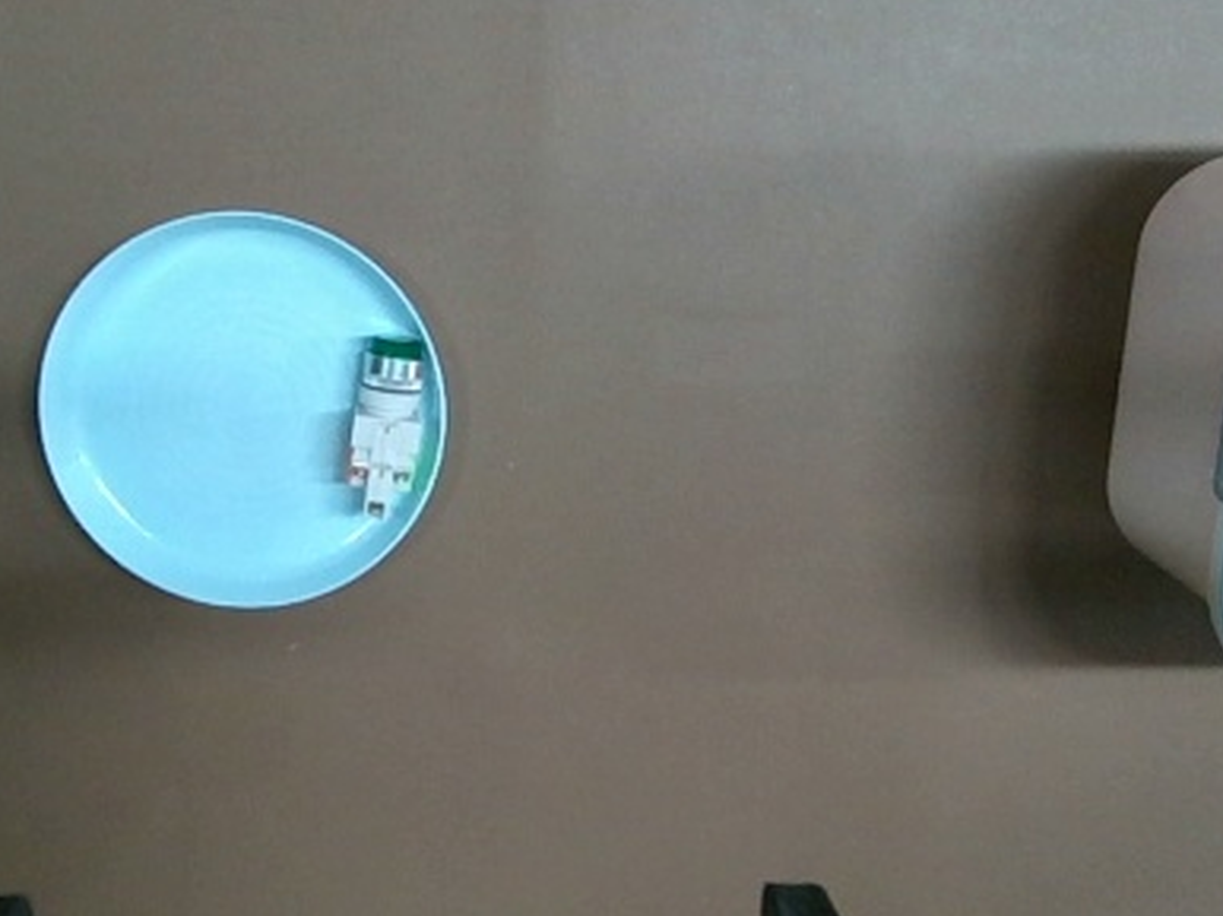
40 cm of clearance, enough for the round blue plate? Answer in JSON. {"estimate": true}
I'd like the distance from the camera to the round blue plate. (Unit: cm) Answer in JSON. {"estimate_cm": 56.9}
